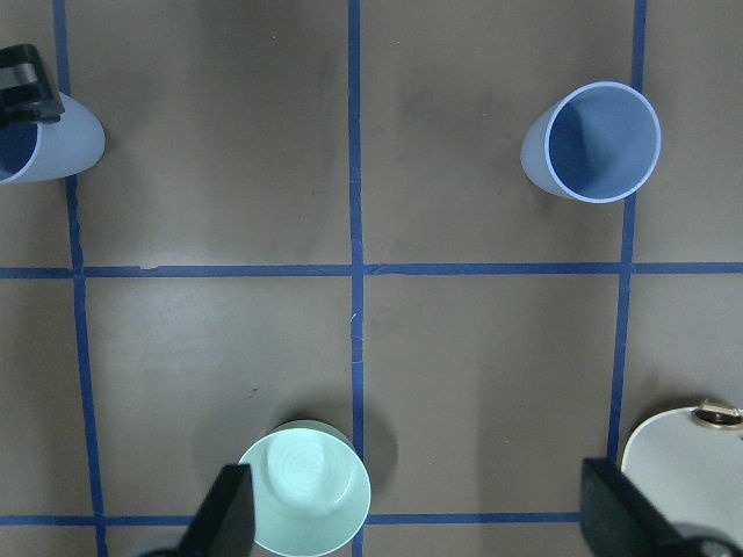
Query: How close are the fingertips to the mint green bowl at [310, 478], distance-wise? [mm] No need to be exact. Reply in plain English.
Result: The separation between the fingertips and the mint green bowl measures 372 mm.
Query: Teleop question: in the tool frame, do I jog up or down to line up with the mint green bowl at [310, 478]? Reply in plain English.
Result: For pointing at the mint green bowl at [310, 478], the required vertical shift in the gripper's frame is down.
